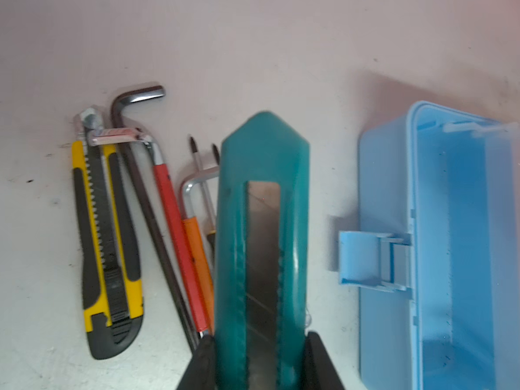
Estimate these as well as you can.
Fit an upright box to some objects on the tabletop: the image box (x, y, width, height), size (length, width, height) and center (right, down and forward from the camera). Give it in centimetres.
yellow black utility knife: [72, 108, 72, 251]; [16.1, 3.7, 2.0]; [-11.1, 2.2, 21.1] cm

